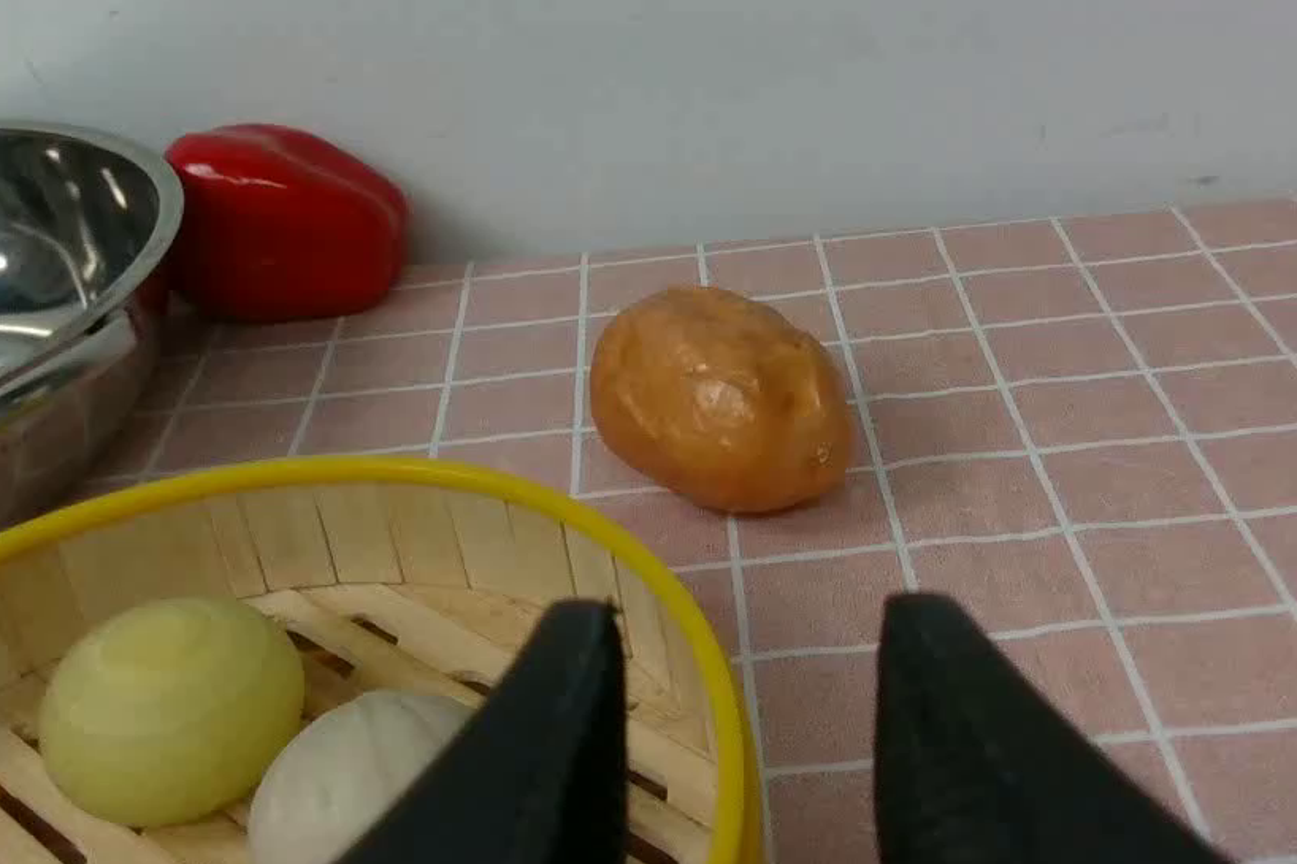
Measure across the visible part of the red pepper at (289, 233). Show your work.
True size: about 7.5 cm
Edge pixels: (285, 127), (293, 319)
Size in the image = sqrt((293 - 285)^2 + (319 - 127)^2) = 192 px
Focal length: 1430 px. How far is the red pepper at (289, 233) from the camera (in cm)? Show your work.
Distance = focal length * true size / size in the image = 1430 * 7.5 / 192 = 55.9 cm
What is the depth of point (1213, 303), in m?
0.517
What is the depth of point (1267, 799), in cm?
32.7
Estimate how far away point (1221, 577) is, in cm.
39.3
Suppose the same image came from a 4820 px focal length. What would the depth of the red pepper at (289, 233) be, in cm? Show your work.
Distance = focal length * true size / size in the image = 4820 * 7.5 / 192 = 188.3 cm
